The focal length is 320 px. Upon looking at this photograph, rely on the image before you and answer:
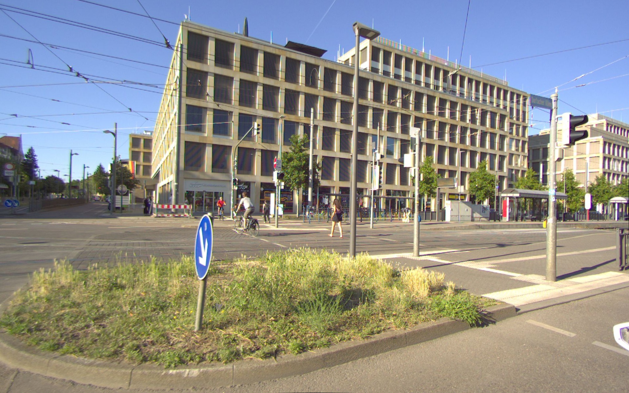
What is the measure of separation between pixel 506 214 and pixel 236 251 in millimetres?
29059

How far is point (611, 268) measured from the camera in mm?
7529

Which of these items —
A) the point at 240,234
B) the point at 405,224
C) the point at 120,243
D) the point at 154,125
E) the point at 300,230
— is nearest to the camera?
the point at 120,243

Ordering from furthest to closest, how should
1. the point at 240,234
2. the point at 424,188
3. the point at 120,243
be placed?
1. the point at 424,188
2. the point at 240,234
3. the point at 120,243

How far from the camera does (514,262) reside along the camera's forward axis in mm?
8016

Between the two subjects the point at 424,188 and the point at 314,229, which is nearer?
the point at 314,229

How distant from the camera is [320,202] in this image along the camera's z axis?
138ft

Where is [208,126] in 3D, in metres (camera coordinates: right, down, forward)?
(-11.70, -7.48, 34.74)

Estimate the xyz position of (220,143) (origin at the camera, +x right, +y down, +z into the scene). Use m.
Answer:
(-10.62, -5.85, 35.75)

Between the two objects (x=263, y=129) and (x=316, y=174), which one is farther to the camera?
(x=263, y=129)

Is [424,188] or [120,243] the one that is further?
[424,188]

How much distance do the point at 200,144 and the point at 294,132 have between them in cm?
1138

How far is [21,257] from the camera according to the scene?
7.72m

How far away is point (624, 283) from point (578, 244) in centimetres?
693

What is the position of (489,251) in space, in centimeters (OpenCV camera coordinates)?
(541, 158, 1011)

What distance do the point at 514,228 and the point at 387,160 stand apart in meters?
26.9

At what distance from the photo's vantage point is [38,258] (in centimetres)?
762

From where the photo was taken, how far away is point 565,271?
22.7 feet

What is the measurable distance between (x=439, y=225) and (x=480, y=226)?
3.85m

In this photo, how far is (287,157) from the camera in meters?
32.4

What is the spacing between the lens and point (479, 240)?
45.0 ft

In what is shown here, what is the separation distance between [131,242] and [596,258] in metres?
13.9

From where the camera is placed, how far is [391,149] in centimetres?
4799
